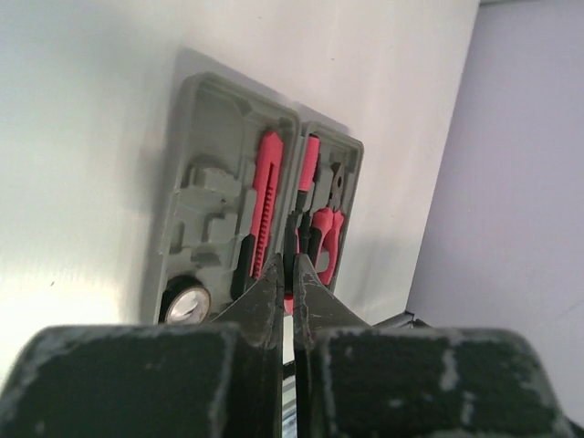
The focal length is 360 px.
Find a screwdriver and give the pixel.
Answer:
[308, 169]

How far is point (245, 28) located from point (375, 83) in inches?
9.22

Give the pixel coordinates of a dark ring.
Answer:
(187,306)

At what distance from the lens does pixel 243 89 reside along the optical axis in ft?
0.86

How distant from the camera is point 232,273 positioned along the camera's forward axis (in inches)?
12.48

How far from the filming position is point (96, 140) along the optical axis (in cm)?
21.3

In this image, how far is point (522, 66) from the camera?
2.357 feet

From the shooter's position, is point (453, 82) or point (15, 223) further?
point (453, 82)

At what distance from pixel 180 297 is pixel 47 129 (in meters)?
0.14

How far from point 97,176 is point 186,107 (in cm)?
7.1

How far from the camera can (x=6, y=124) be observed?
0.585 feet

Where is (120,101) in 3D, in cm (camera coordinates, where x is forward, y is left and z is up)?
(21.9, 10.8, 7.3)

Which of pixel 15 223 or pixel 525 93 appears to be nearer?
pixel 15 223

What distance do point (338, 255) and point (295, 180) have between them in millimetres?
141

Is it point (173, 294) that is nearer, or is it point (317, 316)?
point (317, 316)

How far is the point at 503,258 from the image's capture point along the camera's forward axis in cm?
72.0

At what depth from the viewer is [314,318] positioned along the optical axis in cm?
8.1

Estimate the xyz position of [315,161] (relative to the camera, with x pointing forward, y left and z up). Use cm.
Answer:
(35.3, -2.0, 5.8)

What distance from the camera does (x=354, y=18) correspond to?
1.291 ft
